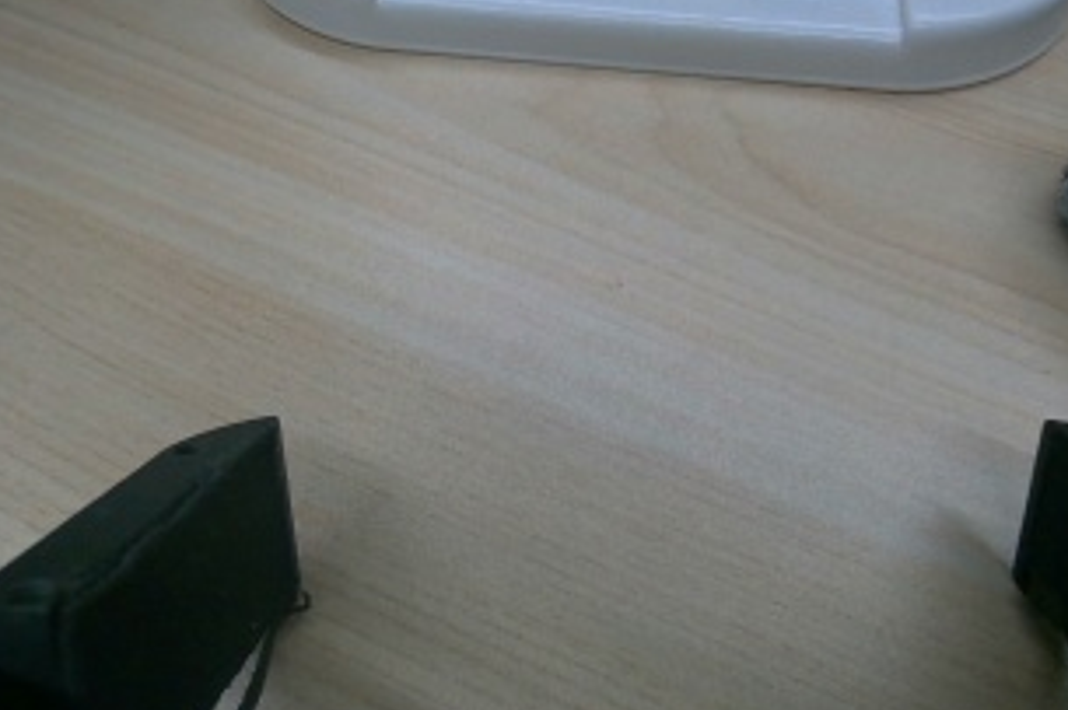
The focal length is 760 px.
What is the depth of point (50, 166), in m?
0.13
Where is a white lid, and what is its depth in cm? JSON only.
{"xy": [884, 33], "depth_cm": 13.0}
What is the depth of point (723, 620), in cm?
9.5
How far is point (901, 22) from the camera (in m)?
0.13
